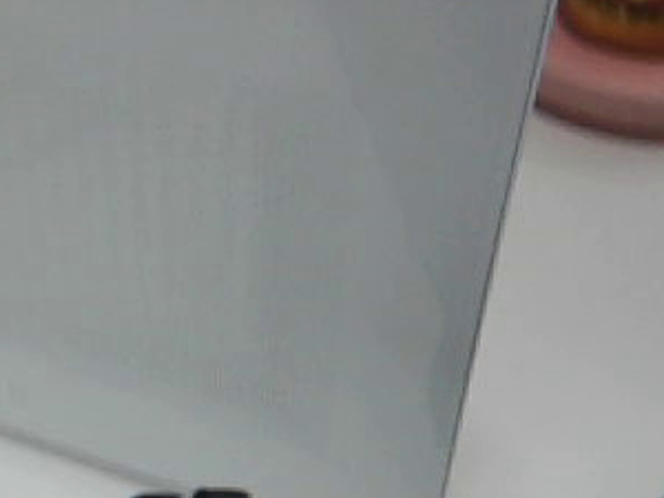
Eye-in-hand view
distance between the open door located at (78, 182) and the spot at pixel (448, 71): 12.7 centimetres
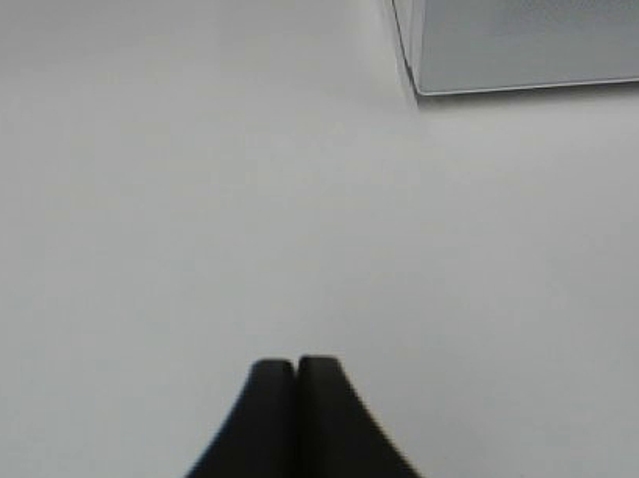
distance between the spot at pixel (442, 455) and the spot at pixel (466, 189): 17.8 centimetres
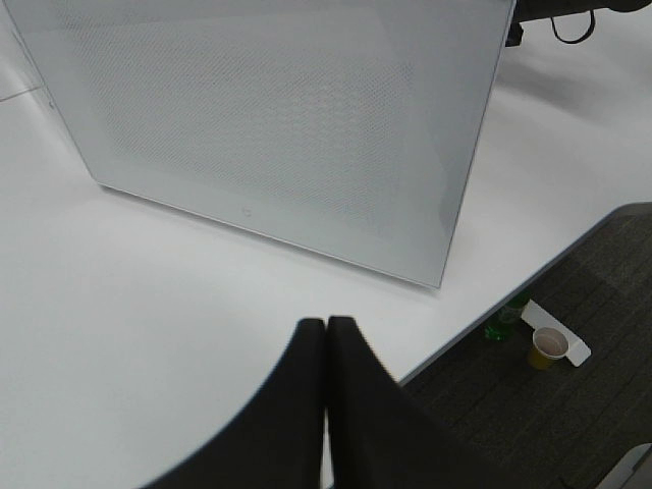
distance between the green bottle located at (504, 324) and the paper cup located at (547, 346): 10.2 centimetres
